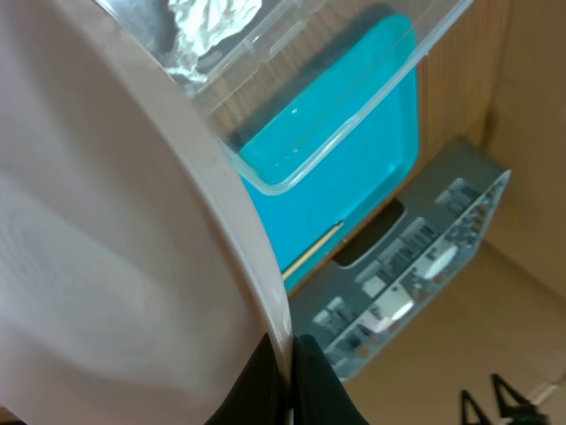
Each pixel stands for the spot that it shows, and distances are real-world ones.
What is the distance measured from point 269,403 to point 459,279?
4.119 ft

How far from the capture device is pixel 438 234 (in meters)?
0.62

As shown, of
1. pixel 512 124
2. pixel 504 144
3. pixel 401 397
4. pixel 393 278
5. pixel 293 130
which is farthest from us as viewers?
pixel 401 397

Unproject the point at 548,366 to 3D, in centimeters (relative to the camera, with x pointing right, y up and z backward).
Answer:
(74.7, -43.2, -105.3)

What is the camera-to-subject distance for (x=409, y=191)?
655mm

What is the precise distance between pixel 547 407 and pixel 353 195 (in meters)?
0.97

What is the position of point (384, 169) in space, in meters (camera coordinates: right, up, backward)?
(0.147, 0.062, -0.549)

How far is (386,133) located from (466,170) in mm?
243

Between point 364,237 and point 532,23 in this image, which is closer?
point 532,23

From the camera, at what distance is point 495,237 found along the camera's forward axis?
108.6 cm

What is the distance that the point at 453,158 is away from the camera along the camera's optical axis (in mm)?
656

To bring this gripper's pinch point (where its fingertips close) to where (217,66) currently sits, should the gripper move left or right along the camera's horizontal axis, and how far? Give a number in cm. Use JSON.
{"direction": "left", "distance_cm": 4.5}

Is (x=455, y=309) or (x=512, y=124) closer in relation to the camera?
(x=512, y=124)

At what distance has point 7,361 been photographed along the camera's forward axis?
0.15 m

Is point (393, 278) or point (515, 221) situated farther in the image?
point (515, 221)

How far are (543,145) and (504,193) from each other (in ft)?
0.78

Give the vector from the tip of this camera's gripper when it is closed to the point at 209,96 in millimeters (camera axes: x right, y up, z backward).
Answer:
(-53, 117, -181)

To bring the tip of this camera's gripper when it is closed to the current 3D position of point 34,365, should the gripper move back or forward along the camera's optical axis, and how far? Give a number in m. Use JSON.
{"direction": "forward", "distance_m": 0.056}

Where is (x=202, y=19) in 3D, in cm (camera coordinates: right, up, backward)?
(-4.5, 10.8, -21.5)

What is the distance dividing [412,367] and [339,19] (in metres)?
1.10

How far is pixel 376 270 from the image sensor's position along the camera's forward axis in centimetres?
62.2

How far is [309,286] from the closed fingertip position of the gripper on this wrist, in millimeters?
552

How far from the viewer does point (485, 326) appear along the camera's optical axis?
1125 millimetres

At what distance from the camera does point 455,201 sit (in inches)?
24.88

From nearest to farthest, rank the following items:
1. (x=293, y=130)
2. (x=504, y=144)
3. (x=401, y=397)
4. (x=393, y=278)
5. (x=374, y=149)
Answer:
(x=293, y=130) < (x=374, y=149) < (x=393, y=278) < (x=504, y=144) < (x=401, y=397)

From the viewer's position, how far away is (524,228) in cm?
92.0

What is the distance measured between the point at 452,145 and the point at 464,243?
12.58 inches
